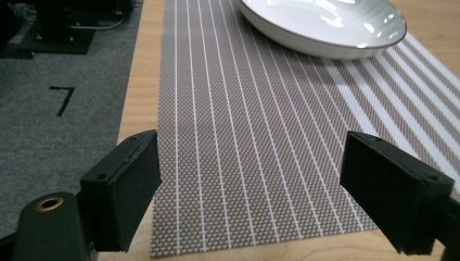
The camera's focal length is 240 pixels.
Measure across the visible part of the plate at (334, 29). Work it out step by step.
Actual size ≈ 14.6 cm
Edges: (258, 29), (406, 29)
Size in pixels = 406 − 258 = 148 px
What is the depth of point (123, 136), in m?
0.148
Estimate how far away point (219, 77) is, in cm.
19.3
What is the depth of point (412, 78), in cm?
23.4
